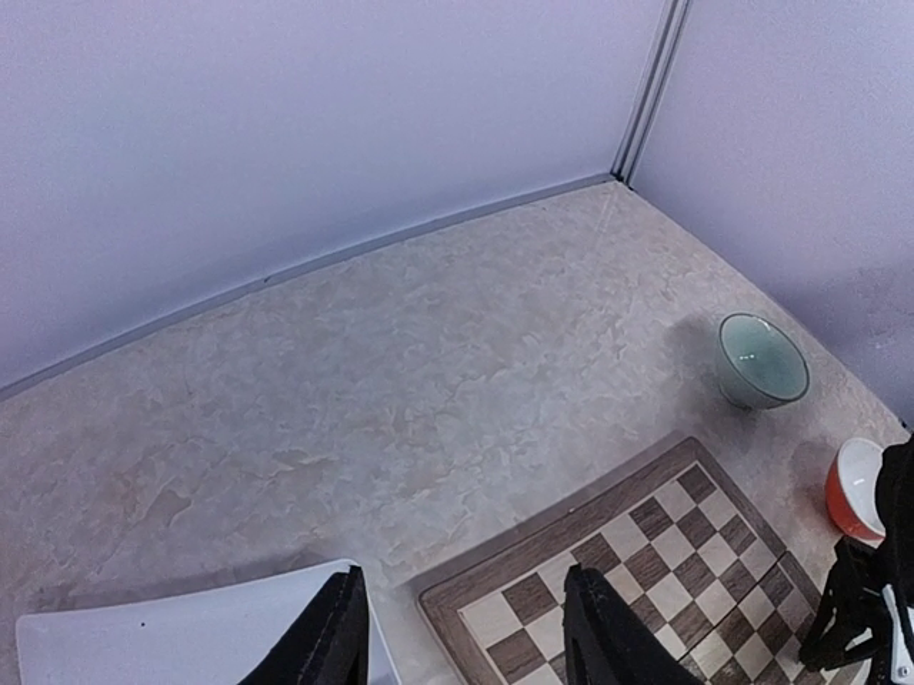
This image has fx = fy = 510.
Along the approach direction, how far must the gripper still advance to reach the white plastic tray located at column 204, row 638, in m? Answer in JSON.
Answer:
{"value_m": 0.098}
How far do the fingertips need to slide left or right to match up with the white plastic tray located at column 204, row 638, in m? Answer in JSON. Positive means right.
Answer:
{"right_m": -0.177}
